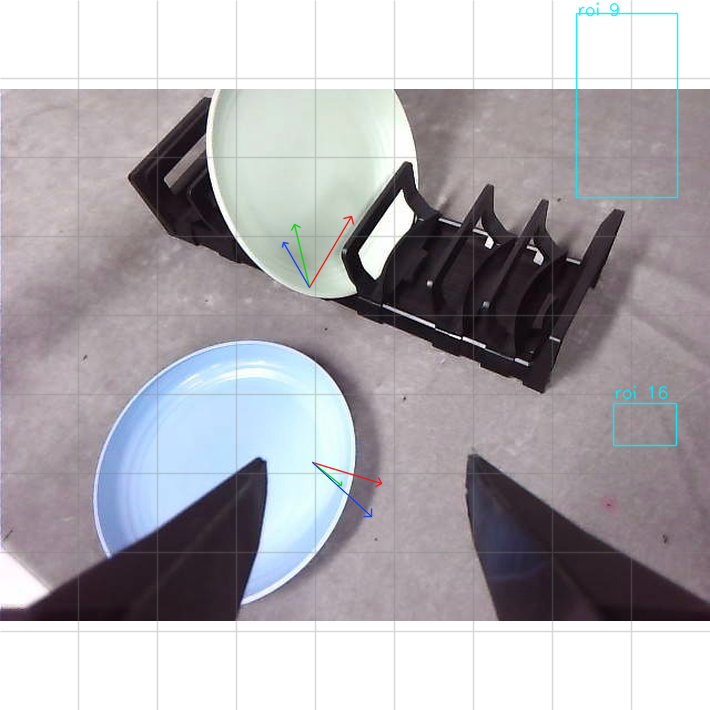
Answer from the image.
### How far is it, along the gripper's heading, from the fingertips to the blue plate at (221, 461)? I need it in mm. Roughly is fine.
229 mm

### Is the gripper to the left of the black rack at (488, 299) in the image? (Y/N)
Y

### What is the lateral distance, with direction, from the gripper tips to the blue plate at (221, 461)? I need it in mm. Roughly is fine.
left: 111 mm

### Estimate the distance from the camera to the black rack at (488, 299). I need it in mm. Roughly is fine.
337 mm

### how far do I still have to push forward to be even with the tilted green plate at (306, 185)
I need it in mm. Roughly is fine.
322 mm

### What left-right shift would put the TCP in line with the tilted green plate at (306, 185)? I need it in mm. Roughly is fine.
left: 46 mm

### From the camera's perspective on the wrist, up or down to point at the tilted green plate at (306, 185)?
up

